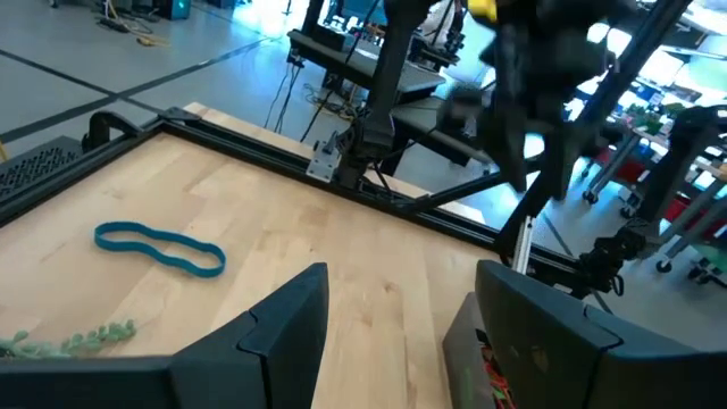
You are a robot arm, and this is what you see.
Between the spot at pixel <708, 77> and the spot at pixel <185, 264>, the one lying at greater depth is the spot at pixel <708, 77>.
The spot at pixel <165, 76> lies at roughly 3.08 meters from the camera.
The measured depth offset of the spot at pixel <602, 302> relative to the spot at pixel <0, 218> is 2.18 meters.
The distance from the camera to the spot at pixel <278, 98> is 3.62 meters.
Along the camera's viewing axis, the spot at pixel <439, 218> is 0.80 meters out.
